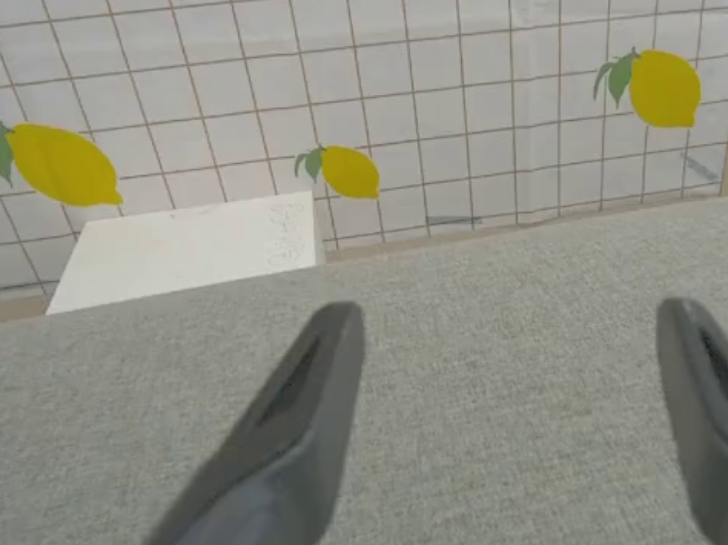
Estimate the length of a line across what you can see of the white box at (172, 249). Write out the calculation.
Real size ~ 22.9 cm
Edges: (65, 269), (316, 223)
Apparent size = sqrt((316 - 65)**2 + (269 - 223)**2) = 255 px
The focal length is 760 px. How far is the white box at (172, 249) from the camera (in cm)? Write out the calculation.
Depth = focal length * real size / apparent size = 760 * 22.9 / 255 = 68.3 cm
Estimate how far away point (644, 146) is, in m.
0.836
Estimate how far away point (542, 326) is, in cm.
22.8
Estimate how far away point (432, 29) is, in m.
0.715
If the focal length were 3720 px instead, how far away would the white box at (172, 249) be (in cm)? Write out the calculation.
Depth = focal length * real size / apparent size = 3720 * 22.9 / 255 = 334.1 cm
